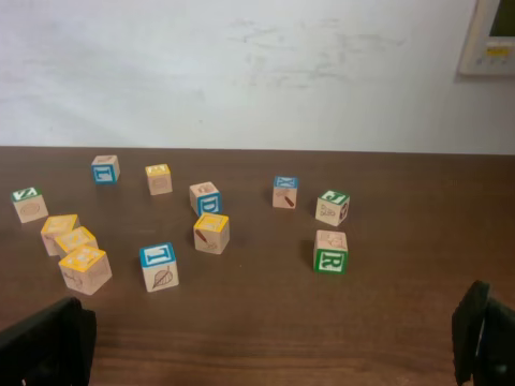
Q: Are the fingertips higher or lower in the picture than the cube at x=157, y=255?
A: lower
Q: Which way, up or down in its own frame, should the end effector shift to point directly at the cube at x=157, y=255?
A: down
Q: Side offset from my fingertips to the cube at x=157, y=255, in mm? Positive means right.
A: -93
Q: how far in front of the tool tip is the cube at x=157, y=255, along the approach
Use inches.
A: 7.8
